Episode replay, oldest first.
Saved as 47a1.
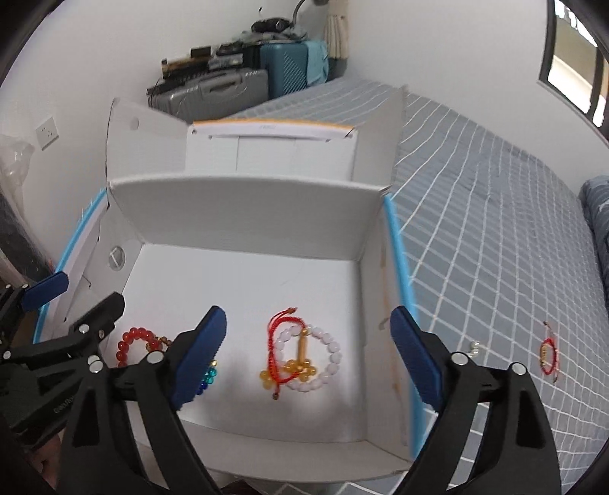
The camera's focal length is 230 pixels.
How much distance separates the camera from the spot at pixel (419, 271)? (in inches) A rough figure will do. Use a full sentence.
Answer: The distance from the camera to the spot at pixel (419, 271) comes out to 12 inches.
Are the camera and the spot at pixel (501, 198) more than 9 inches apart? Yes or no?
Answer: yes
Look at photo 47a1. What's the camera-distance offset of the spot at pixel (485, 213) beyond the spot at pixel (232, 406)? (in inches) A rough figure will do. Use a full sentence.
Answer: The depth gap between the spot at pixel (232, 406) and the farther spot at pixel (485, 213) is 10 inches.
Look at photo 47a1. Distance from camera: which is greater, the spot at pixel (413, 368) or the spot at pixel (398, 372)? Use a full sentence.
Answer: Of the spot at pixel (413, 368) and the spot at pixel (398, 372), the more remote from the camera is the spot at pixel (398, 372).
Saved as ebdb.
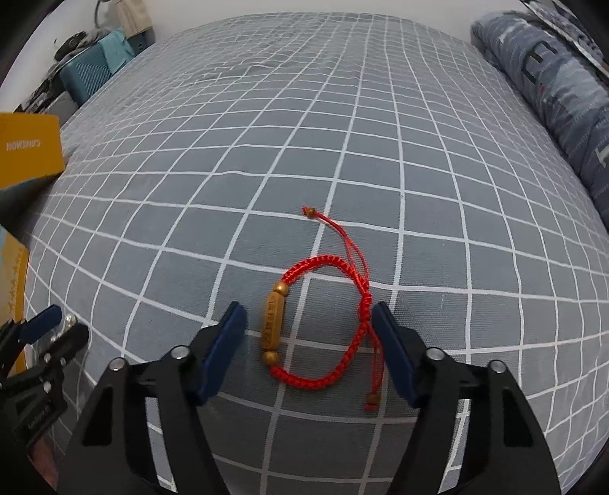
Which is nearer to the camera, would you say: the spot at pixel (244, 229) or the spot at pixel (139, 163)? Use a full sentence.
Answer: Of the spot at pixel (244, 229) and the spot at pixel (139, 163), the lower depth value goes to the spot at pixel (244, 229).
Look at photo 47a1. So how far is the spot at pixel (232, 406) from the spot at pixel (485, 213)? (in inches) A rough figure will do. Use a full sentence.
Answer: The spot at pixel (232, 406) and the spot at pixel (485, 213) are 24 inches apart.
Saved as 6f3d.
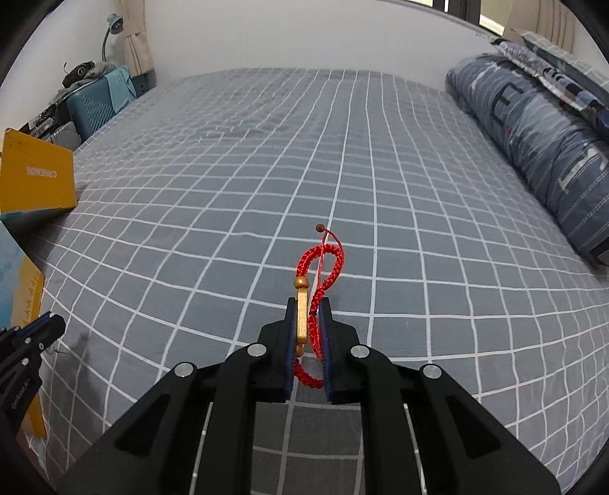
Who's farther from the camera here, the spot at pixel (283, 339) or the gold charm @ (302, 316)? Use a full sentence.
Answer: Between the spot at pixel (283, 339) and the gold charm @ (302, 316), the one lying at greater depth is the gold charm @ (302, 316).
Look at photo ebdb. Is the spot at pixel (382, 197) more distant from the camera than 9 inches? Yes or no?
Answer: no
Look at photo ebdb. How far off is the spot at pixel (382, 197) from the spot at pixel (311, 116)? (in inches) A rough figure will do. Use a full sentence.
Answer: The distance from the spot at pixel (311, 116) to the spot at pixel (382, 197) is 5 inches.
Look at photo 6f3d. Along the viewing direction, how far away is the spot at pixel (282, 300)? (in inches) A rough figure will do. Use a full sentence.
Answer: Judging by eye, the spot at pixel (282, 300) is 7 inches from the camera.
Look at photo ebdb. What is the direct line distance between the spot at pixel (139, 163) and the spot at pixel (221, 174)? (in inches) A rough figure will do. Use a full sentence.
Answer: The Euclidean distance from the spot at pixel (139, 163) to the spot at pixel (221, 174) measures 5 inches.
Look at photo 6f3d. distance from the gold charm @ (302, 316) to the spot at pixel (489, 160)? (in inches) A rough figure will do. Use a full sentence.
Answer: In the real scene, the gold charm @ (302, 316) and the spot at pixel (489, 160) are separated by 24 inches, point to point.
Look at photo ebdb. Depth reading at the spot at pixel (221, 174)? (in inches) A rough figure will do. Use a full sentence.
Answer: From the lens, the spot at pixel (221, 174) is about 7 inches away.
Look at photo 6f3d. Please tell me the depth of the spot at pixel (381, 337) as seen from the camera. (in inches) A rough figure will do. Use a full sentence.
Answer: The z-distance from the camera to the spot at pixel (381, 337) is 6 inches.
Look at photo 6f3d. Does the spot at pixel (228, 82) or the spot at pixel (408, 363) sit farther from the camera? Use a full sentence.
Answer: Between the spot at pixel (228, 82) and the spot at pixel (408, 363), the one lying at greater depth is the spot at pixel (228, 82).
